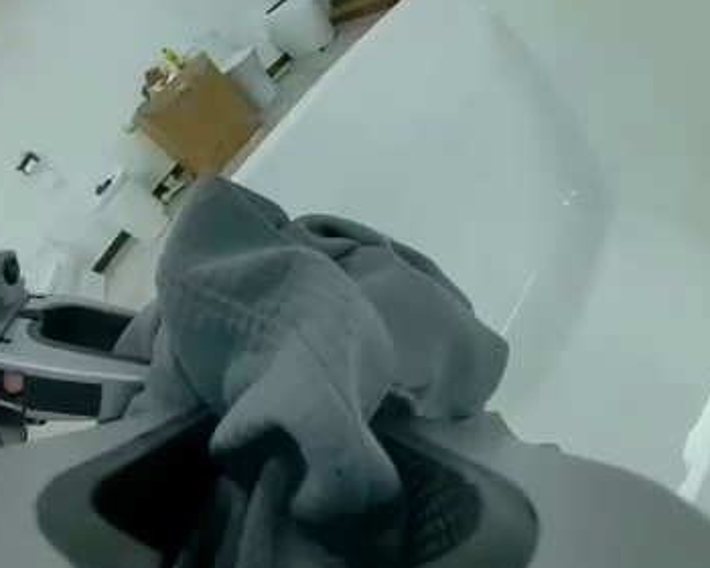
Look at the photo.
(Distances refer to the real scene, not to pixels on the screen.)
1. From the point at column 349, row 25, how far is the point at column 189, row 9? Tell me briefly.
About 141 cm apart.
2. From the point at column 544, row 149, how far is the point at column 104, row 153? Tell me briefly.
About 275 cm apart.
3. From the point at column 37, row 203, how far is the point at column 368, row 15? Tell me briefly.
About 326 cm apart.
